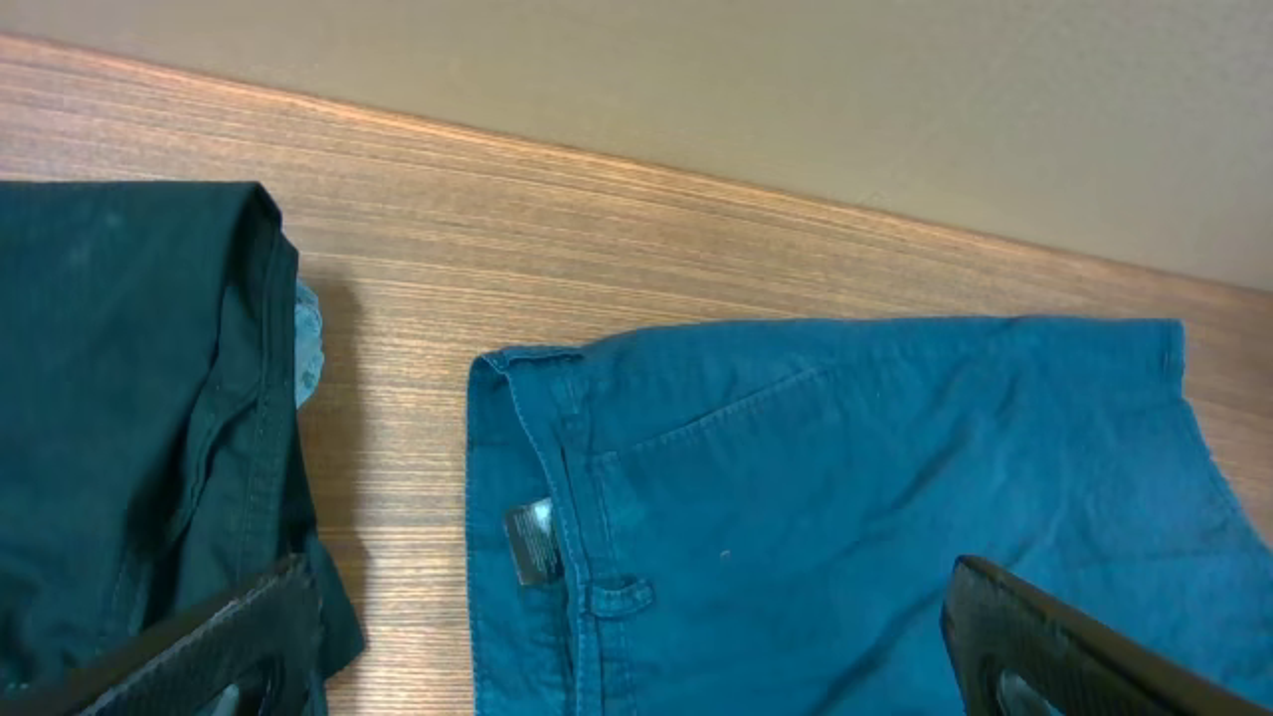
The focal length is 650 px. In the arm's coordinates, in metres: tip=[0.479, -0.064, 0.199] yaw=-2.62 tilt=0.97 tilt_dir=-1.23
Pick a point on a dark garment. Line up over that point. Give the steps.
Dark garment: at (776, 464)
Spot straight below the gripper: (511, 659)
Gap right in the picture ≈ 0.130 m
Gap up in the picture ≈ 0.097 m
Picture right, in the arm's axes = (cos(yaw), sin(yaw)) = (cos(-2.62), sin(-2.62)) = (-0.867, -0.498)
Picture up, in the arm's axes = (-sin(yaw), cos(yaw)) = (0.498, -0.867)
Move = gap right * picture right + gap up * picture up = 0.130 * (-0.867, -0.498) + 0.097 * (0.498, -0.867) = (-0.064, -0.149) m
Target = tip + move = (0.479, -0.064) + (-0.064, -0.149) = (0.415, -0.213) m
Distance to move = sqrt((-0.064)^2 + (-0.149)^2) = 0.162 m
Lined up already (within 0.02 m)? 0.162 >= 0.02, so no
